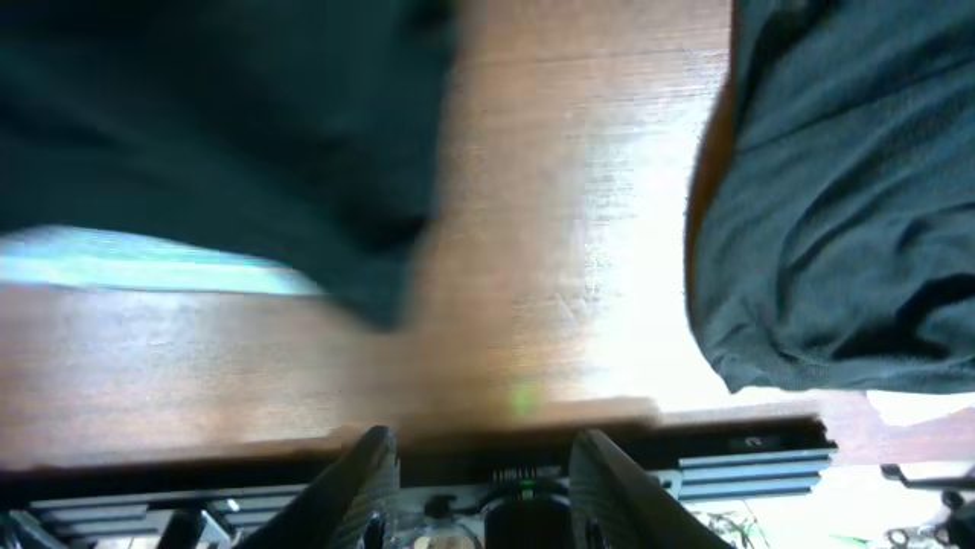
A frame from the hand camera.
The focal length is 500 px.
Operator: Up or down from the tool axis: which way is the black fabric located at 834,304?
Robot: down
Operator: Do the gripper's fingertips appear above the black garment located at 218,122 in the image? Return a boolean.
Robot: false
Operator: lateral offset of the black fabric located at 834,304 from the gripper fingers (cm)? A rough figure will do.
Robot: 17 to the right
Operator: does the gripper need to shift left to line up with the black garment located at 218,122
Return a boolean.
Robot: true
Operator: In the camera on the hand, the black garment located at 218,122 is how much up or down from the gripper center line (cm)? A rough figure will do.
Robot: 4 up
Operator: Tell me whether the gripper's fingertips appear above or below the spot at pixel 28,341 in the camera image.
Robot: below
